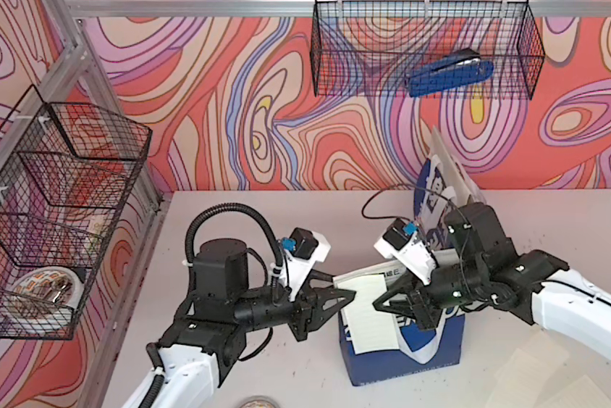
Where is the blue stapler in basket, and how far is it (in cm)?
(460, 69), 90.8 cm
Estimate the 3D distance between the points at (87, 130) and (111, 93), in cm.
10.0
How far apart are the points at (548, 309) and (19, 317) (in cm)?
64.3
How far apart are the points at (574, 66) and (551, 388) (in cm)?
60.9
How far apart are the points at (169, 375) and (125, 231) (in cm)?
72.4
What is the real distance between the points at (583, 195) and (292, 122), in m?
0.695
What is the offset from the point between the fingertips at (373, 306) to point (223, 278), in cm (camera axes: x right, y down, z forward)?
-17.5, -5.2, -16.3
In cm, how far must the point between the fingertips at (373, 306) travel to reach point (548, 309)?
28.2
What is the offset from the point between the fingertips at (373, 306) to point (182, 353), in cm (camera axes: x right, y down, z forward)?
-20.3, 2.5, -21.8
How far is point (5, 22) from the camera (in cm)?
78.9
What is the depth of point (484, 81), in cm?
91.2
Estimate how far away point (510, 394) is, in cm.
92.5
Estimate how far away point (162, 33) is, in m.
0.964
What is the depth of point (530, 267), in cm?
63.4
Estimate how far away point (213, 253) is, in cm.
64.0
